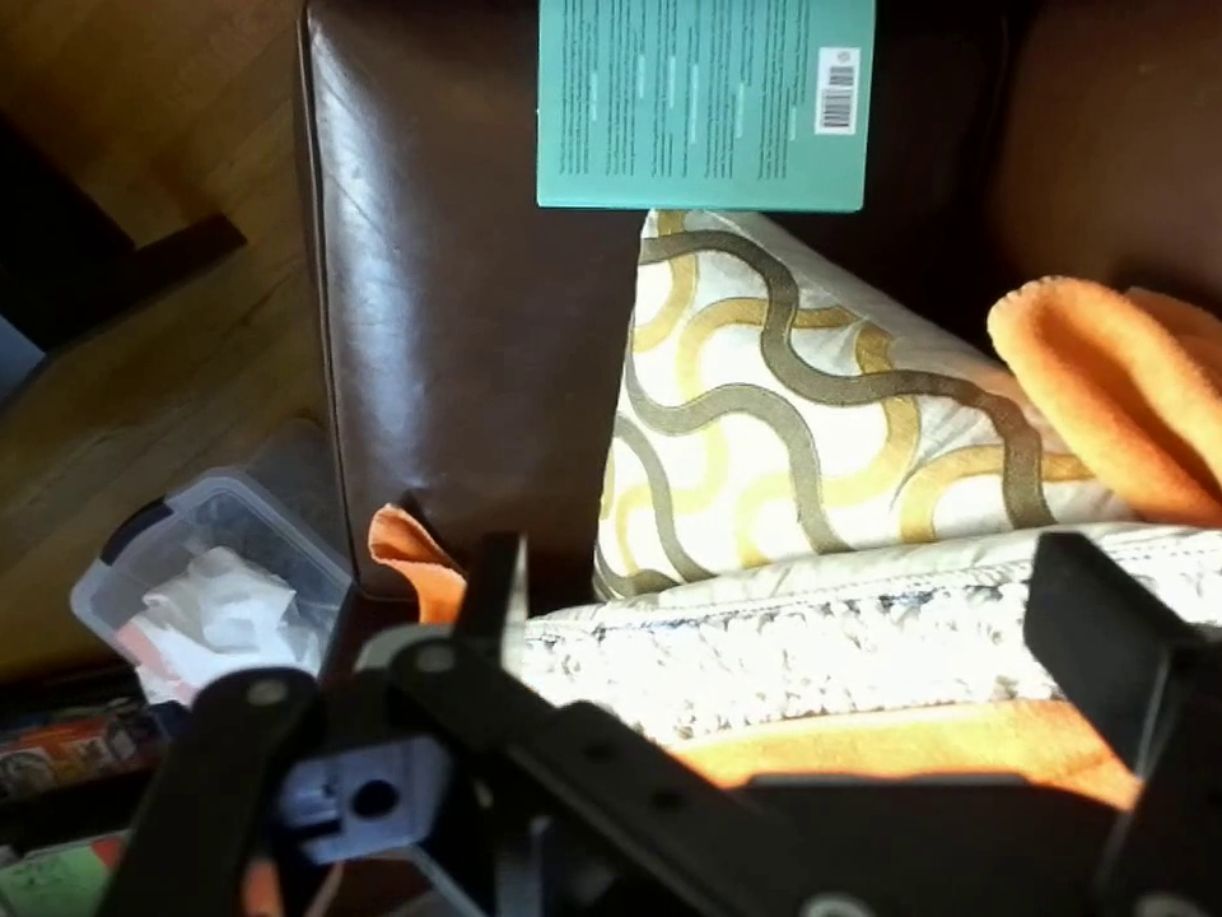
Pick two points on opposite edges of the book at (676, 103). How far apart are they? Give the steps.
True size ≈ 23.4 cm
Edge pixels: (538, 101), (869, 106)
Apparent size = √((869 - 538)² + (106 - 101)²) = 331 px
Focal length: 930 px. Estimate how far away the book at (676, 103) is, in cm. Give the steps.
Depth = focal length · true size / apparent size = 930 · 23.4 / 331 = 65.7 cm
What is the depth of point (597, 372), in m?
0.772
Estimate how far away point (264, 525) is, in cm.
108.7
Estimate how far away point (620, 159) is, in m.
0.668
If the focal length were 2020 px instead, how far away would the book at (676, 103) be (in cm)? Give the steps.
Depth = focal length · true size / apparent size = 2020 · 23.4 / 331 = 142.8 cm
